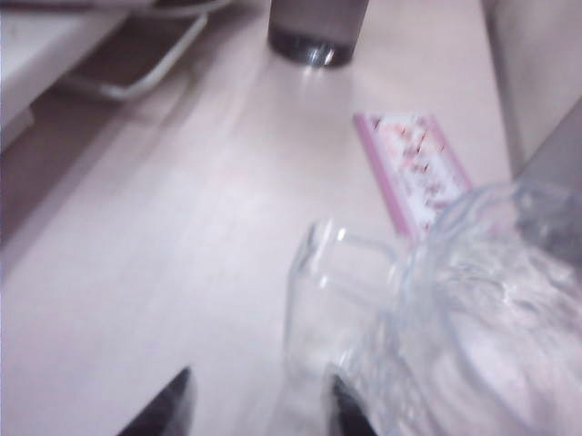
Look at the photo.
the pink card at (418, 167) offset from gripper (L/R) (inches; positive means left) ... -3
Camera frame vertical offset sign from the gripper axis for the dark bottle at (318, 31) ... up
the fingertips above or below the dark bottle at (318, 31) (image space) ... below
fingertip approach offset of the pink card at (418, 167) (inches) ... 7
